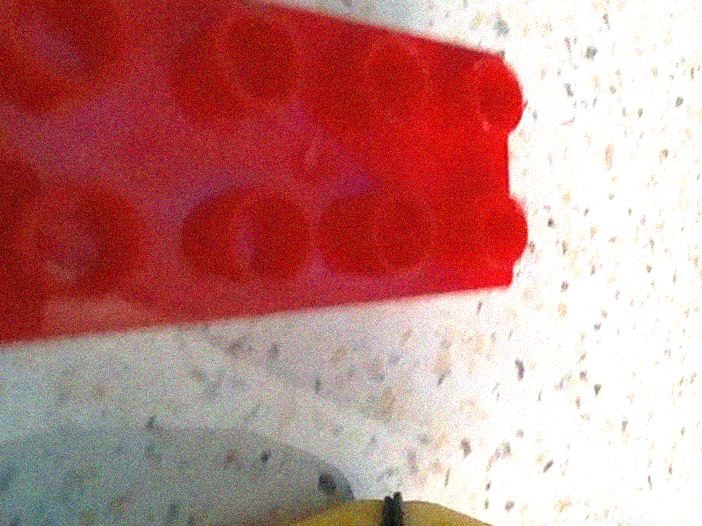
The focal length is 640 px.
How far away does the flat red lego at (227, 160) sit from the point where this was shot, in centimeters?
6.3 centimeters from the camera.
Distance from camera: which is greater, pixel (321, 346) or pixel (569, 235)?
I think pixel (569, 235).
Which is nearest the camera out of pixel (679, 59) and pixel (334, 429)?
Going with pixel (334, 429).
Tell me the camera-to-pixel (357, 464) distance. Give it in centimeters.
Maybe 9.4 centimeters.
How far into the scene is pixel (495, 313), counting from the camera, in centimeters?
Pixel (495, 313) sits about 11.3 centimeters away.
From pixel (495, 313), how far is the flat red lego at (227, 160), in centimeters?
Roughly 6.5 centimeters in a straight line.
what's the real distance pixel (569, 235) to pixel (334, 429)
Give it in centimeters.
That's roughly 6.4 centimeters.
